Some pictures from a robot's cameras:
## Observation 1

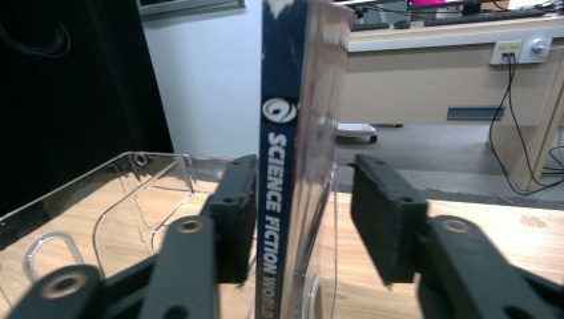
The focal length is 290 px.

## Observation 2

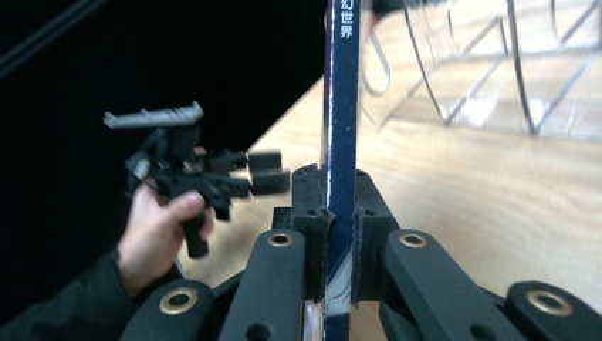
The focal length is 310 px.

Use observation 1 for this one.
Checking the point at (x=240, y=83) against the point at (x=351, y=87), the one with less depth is the point at (x=351, y=87).
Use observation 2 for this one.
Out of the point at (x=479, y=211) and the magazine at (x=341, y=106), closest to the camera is the magazine at (x=341, y=106).
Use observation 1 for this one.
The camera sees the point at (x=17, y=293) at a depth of 0.23 meters.
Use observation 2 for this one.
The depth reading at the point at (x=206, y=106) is 1.35 meters.
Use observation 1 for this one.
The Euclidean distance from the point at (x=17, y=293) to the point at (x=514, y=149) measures 1.70 meters.
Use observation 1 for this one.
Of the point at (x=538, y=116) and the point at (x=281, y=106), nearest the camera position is the point at (x=281, y=106).
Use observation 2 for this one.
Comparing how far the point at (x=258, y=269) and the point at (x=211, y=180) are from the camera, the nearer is the point at (x=258, y=269).
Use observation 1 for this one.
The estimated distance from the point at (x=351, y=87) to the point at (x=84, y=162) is 1.39 meters.
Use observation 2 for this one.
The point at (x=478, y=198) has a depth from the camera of 0.24 meters.
